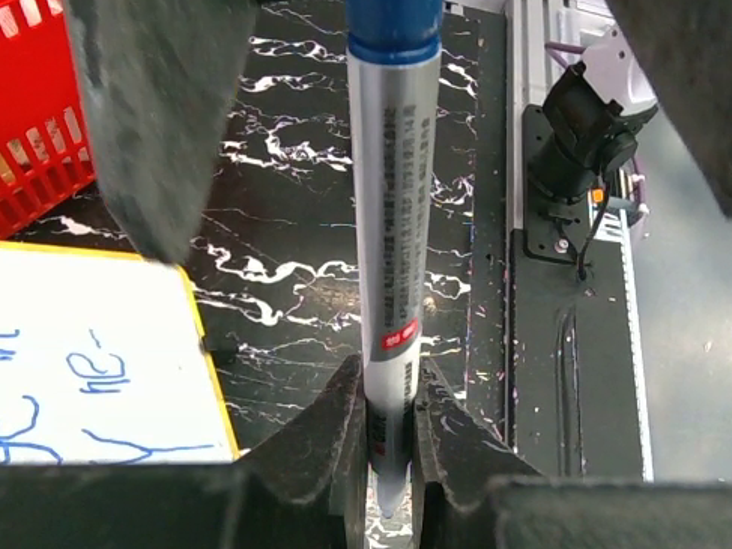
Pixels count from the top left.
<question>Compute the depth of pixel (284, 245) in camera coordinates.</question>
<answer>Around 55cm.</answer>
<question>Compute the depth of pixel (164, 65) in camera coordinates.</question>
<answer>Around 8cm.</answer>
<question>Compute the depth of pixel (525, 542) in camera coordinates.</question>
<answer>Around 4cm.</answer>
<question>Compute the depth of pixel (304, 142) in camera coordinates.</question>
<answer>Around 60cm.</answer>
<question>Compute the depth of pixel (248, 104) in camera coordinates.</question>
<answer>Around 62cm.</answer>
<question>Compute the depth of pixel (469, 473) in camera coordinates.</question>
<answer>Around 8cm.</answer>
